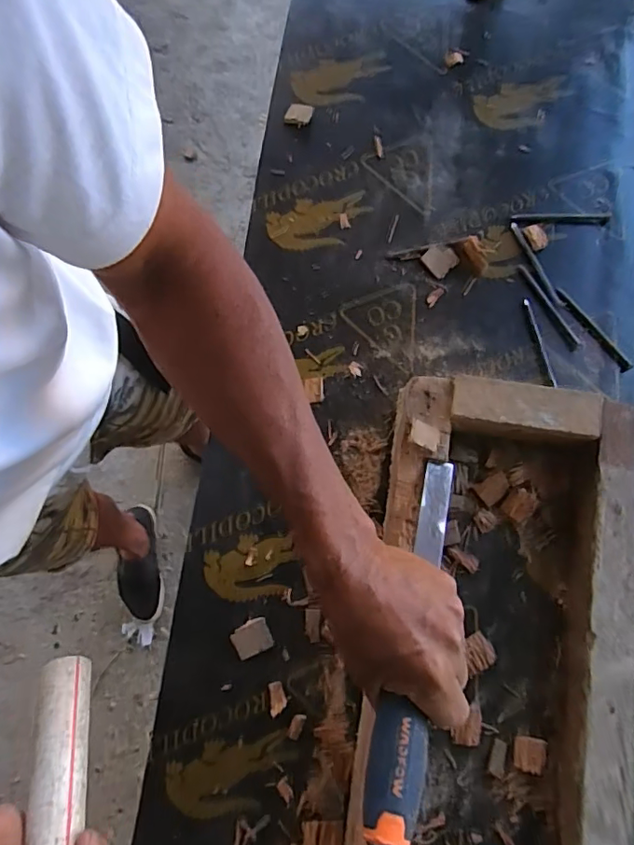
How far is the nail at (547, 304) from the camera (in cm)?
53.1
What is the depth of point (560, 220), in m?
0.54
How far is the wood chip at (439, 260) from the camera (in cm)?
52.8
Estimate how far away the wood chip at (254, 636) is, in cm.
45.3
